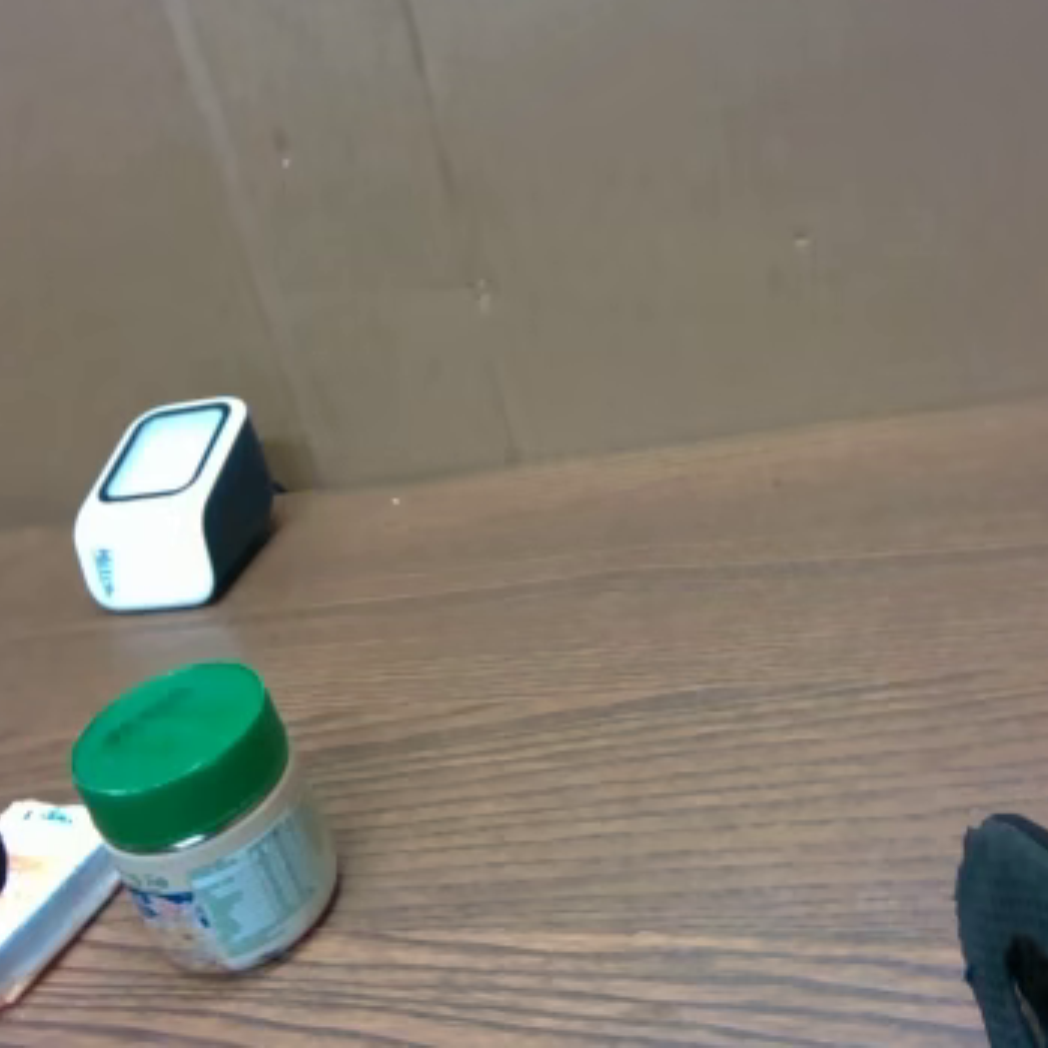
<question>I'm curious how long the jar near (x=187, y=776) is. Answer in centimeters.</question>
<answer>10.0 cm.</answer>
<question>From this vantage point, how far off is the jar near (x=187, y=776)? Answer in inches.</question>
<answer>11.4 in.</answer>
